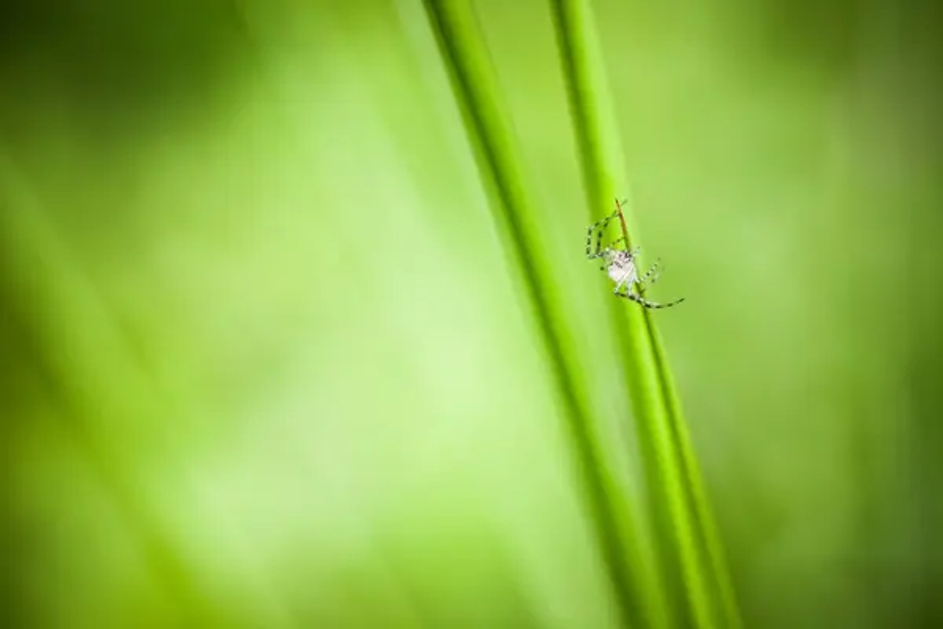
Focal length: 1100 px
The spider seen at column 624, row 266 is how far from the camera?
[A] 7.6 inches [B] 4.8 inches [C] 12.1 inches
B
